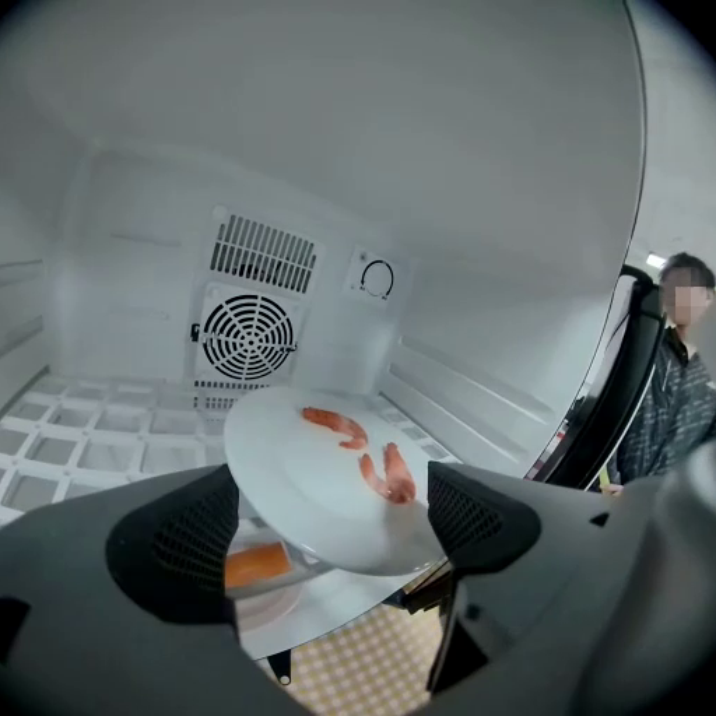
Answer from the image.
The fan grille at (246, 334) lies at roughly 17 cm from the camera.
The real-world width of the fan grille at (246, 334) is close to 8 cm.
